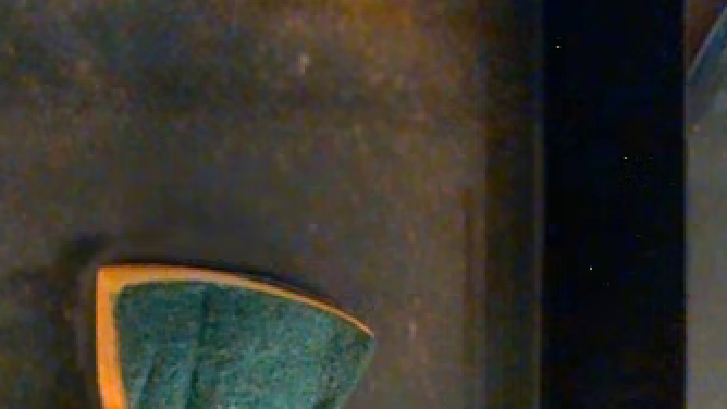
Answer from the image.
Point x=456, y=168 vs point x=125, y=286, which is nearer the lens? point x=125, y=286
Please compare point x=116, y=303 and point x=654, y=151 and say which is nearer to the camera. point x=116, y=303
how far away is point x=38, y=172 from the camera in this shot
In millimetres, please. 148
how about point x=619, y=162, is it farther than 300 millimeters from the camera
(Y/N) N
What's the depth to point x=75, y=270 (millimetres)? 148
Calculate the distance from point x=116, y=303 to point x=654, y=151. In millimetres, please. 118
